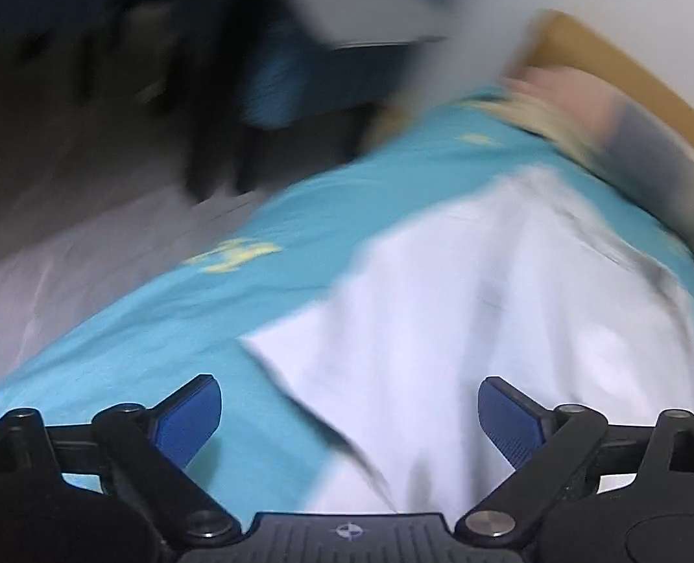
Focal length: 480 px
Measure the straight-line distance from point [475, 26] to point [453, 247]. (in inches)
37 inches
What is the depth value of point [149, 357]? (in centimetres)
21 centimetres
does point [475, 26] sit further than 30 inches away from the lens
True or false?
True
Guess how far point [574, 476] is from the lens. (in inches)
3 inches
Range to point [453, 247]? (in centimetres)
35 centimetres
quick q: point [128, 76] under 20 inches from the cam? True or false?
False
